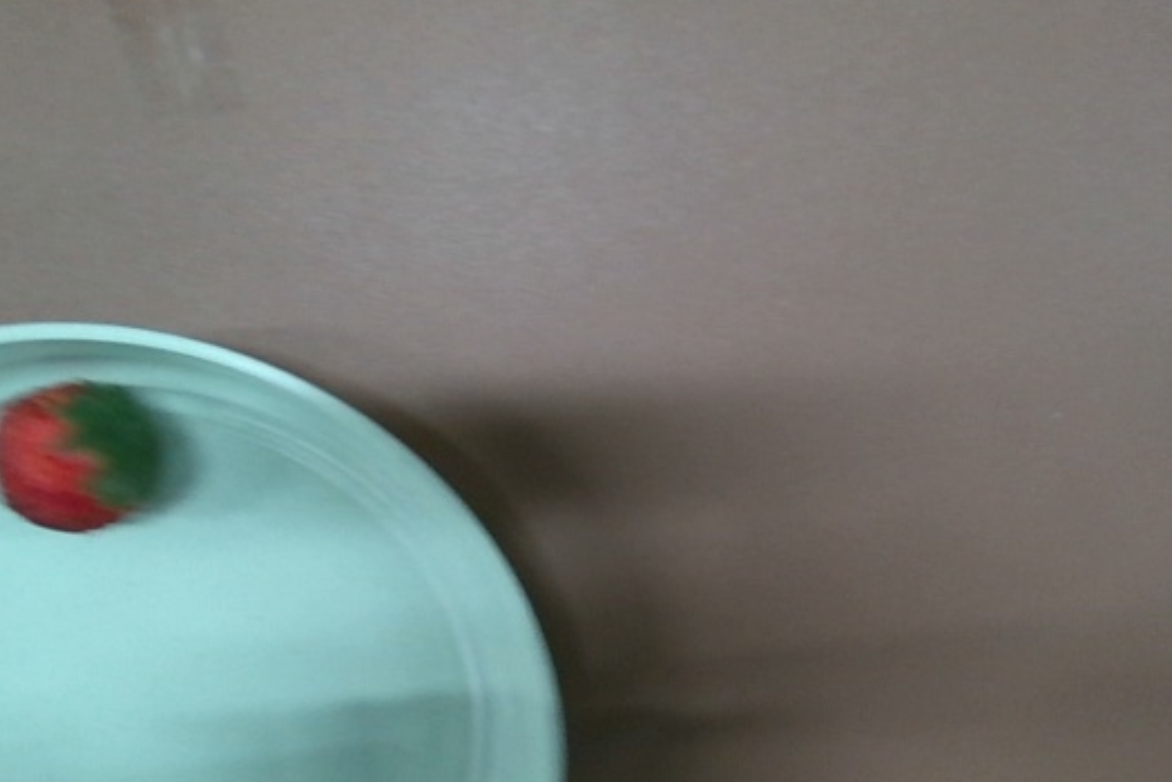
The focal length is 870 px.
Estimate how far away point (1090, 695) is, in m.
0.23
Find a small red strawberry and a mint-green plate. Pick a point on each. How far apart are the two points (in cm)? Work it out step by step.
Small red strawberry: pixel (74, 443), depth: about 17.1 cm
Mint-green plate: pixel (298, 649), depth: about 21.0 cm
Gap in the image plane: about 5.7 cm
Depth gap = 21.0 - 17.1 = 3.9 cm
Total distance = sqrt(gap in the image plane^2 + depth gap^2) = sqrt(5.7^2 + 3.9^2) = 6.9 cm
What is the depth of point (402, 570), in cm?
20.6
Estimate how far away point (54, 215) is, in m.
0.19
